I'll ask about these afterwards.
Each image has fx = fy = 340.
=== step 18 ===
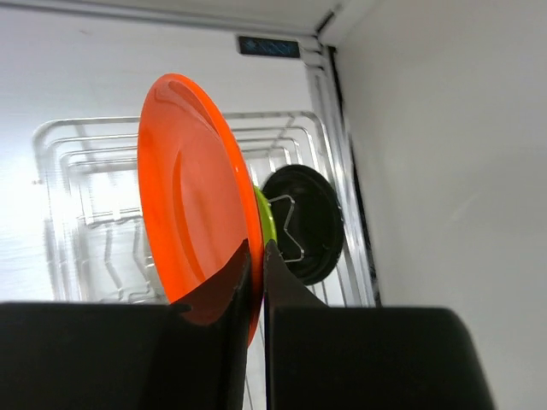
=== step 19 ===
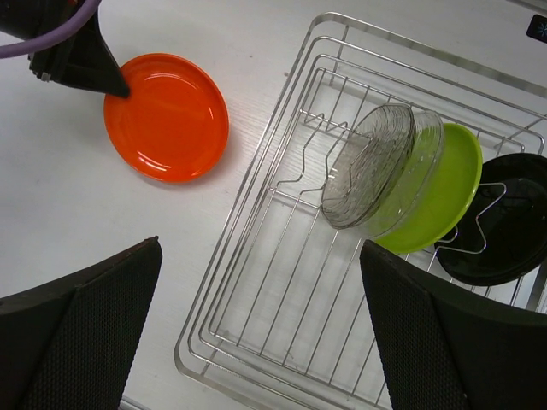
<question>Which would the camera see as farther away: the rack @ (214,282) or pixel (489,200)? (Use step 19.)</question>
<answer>Of the rack @ (214,282) and pixel (489,200), the one farther from the camera is the rack @ (214,282).</answer>
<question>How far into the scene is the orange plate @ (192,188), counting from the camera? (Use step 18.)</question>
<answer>The camera's distance to the orange plate @ (192,188) comes out to 20.0 centimeters.</answer>
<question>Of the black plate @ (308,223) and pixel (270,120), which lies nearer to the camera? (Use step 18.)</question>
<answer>Between the black plate @ (308,223) and pixel (270,120), the one more in the foreground is the black plate @ (308,223).</answer>
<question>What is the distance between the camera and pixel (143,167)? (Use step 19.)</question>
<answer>The z-distance from the camera to pixel (143,167) is 42.2 centimeters.</answer>
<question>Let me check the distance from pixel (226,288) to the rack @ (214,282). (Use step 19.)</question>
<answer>The 3D distance between pixel (226,288) and the rack @ (214,282) comes to 1.8 centimeters.</answer>
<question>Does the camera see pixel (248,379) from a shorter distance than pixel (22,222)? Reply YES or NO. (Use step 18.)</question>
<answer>NO</answer>
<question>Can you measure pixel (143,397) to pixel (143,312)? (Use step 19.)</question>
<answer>Measured point to point, pixel (143,397) and pixel (143,312) are 38.1 centimeters apart.</answer>
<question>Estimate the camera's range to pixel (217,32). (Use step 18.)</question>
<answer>The camera's distance to pixel (217,32) comes out to 49.8 centimeters.</answer>
